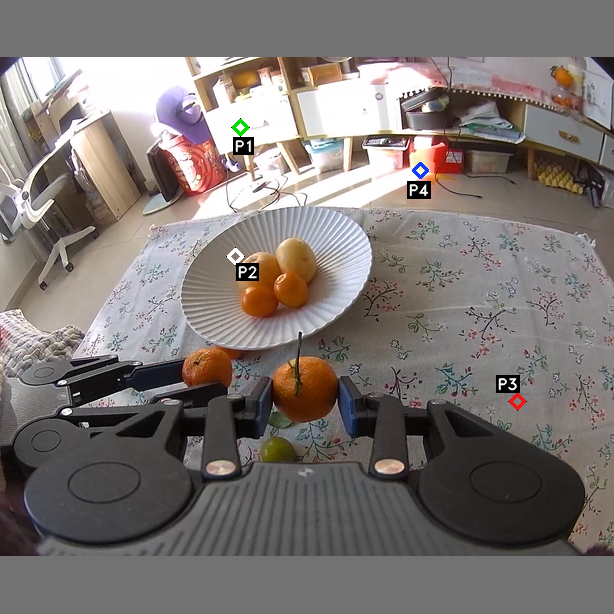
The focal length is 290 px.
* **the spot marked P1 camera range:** 98.0 cm
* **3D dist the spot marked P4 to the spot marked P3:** 110.9 cm
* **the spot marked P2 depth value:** 34.6 cm
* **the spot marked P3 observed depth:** 18.8 cm
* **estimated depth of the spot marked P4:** 100.5 cm
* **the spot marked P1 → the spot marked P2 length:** 97.4 cm
